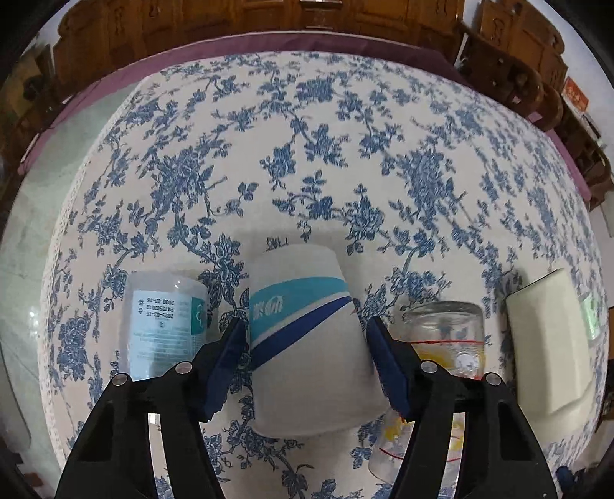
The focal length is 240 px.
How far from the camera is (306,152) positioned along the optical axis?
19.7 centimetres

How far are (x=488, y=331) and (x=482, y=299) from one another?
0.095ft

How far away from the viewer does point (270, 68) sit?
255mm

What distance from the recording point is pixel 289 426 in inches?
2.94

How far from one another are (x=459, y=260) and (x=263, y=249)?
6.35 inches

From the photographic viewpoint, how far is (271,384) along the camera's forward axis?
0.086 m

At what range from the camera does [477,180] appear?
0.669 ft

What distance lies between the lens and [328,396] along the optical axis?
0.080m

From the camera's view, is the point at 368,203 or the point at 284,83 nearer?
the point at 368,203

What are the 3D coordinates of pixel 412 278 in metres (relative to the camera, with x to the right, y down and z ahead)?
(0.079, 0.013, 0.164)

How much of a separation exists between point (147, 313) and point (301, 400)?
8.5 cm

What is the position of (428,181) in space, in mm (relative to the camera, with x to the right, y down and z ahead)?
(117, -76, 196)

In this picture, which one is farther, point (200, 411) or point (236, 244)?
point (236, 244)

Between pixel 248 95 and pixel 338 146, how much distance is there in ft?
0.463

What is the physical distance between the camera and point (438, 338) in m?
0.105

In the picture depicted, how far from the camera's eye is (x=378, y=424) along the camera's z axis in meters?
0.129

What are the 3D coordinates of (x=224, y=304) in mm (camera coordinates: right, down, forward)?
(-56, 30, 153)

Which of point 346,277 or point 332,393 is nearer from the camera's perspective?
point 332,393

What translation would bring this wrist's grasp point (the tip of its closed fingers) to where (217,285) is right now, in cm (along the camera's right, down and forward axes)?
(-6.2, -1.8, 2.6)

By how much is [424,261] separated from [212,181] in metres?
0.187

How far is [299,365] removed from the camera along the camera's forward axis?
0.087m

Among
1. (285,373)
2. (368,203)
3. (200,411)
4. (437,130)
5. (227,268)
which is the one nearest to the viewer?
(200,411)

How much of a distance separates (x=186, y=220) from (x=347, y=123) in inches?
7.24

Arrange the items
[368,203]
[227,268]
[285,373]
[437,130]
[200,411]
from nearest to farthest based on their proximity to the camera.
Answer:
1. [200,411]
2. [285,373]
3. [227,268]
4. [368,203]
5. [437,130]

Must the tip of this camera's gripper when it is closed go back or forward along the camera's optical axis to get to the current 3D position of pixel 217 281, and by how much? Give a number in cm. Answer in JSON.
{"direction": "forward", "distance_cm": 2.7}

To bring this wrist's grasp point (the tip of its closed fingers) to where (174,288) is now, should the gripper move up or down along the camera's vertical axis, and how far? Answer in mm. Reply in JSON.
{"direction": "up", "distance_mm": 21}

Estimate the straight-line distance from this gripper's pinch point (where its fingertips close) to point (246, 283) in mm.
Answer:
53
